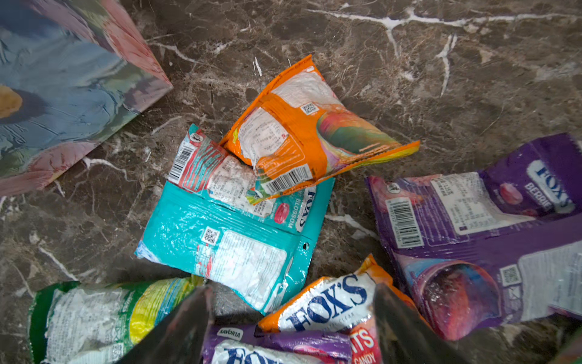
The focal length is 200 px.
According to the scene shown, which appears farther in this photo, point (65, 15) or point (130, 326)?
point (130, 326)

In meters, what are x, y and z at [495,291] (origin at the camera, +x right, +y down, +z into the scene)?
(0.142, 0.071, 0.140)

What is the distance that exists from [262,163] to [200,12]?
265mm

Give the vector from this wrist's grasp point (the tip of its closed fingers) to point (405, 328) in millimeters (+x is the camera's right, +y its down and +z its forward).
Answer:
(40, -3, -24)

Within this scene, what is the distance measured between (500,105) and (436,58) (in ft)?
0.25

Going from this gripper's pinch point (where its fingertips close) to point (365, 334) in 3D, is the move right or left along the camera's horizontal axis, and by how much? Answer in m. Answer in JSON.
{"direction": "right", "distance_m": 0.052}

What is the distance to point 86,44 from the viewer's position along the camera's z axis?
148 mm

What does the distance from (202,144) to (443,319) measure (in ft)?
0.77

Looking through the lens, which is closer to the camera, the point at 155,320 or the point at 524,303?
the point at 524,303

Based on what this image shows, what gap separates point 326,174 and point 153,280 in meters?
0.21

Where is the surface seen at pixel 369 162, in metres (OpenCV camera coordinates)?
(0.060, -0.013, 0.152)

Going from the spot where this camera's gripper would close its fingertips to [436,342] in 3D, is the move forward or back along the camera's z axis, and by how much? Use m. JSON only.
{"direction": "back", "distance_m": 0.029}

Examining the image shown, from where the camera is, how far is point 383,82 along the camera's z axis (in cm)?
22.4

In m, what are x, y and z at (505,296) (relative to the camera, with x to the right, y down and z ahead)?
(0.149, 0.075, 0.140)

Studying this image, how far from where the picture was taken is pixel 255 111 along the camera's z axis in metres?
0.18

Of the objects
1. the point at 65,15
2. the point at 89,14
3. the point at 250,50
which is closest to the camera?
the point at 65,15

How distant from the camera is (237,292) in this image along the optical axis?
0.19 m

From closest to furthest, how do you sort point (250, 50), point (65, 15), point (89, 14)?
point (65, 15) → point (89, 14) → point (250, 50)

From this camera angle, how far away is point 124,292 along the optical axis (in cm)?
18.7

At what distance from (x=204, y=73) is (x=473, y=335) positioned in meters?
0.37

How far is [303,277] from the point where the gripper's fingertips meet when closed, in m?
0.10

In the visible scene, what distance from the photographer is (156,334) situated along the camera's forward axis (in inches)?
2.60

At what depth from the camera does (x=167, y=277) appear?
21.6 cm

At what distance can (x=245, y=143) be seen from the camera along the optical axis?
6.45 inches

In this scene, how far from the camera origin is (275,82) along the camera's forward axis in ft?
0.74

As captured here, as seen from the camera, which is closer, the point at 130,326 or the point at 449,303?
the point at 449,303

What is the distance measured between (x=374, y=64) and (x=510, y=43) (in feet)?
0.46
